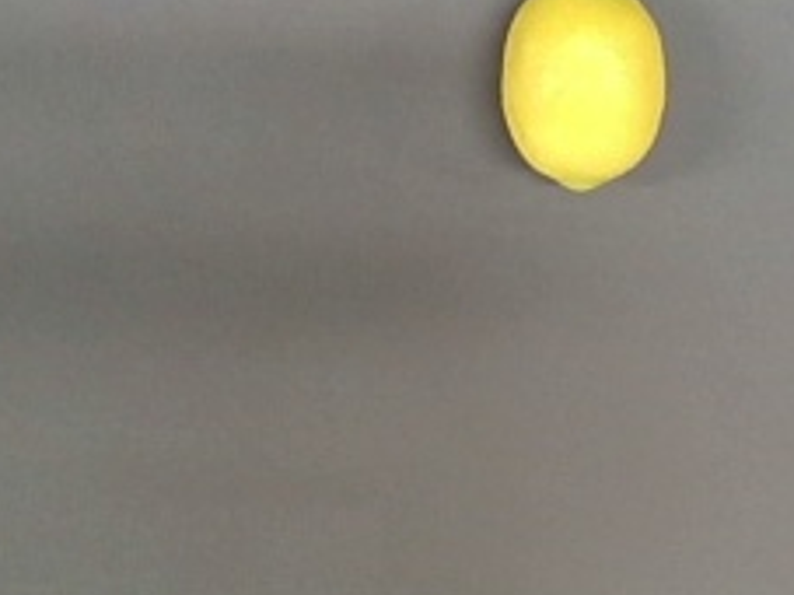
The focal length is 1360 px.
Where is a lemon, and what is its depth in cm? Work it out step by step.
Position in the image: (582, 61)
Edge pixels: (519, 15), (650, 146)
Size in the image = sqrt((650 - 519)^2 + (146 - 15)^2) = 185 px
True size: about 7.0 cm
Distance from the camera = focal length * true size / size in the image = 1360 * 7.0 / 185 = 51.5 cm
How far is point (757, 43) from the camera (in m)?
0.55
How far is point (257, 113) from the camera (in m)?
0.56
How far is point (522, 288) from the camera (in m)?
0.57
